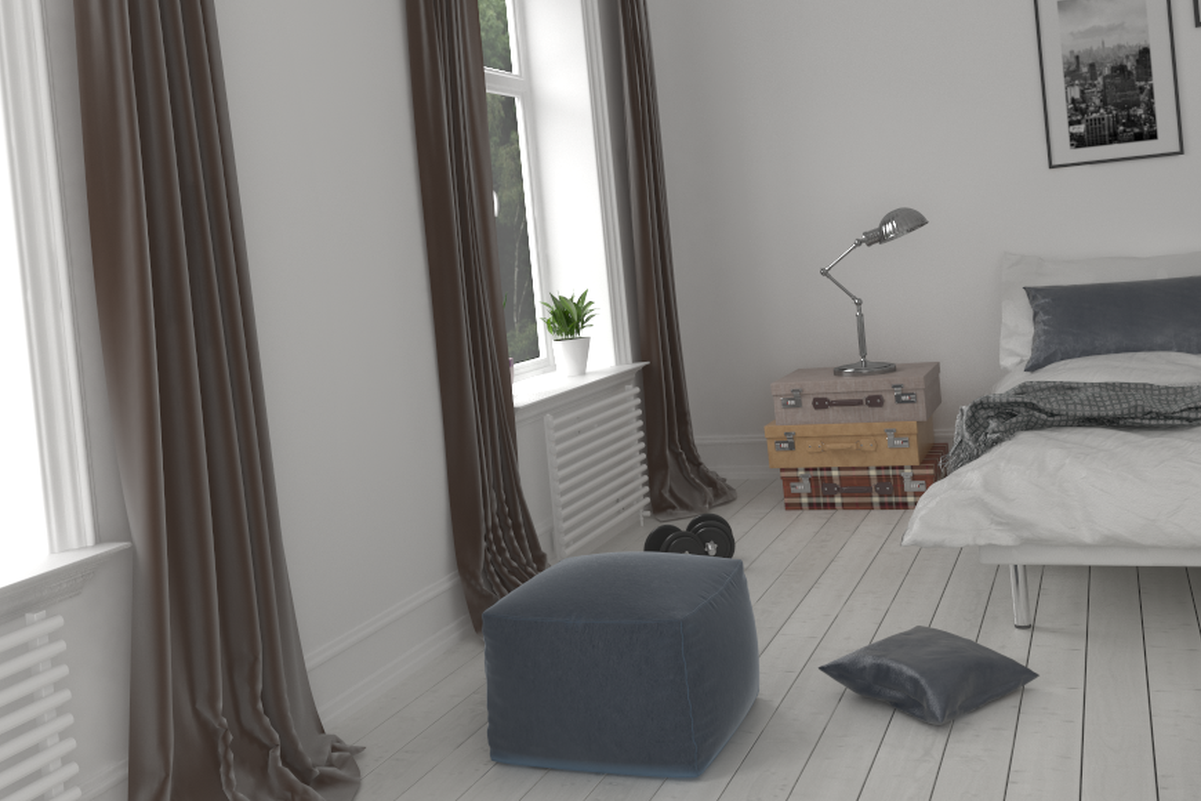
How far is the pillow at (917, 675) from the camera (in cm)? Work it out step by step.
Edges: (821, 666), (1037, 674)
True span ≈ 54.3 cm
Apparent span = √((1037 - 821)² + (674 - 666)²) = 216 px
Focal length ≈ 1220 px
Distance from the camera = focal length · true span / apparent span = 1220 · 54.3 / 216 = 306.7 cm
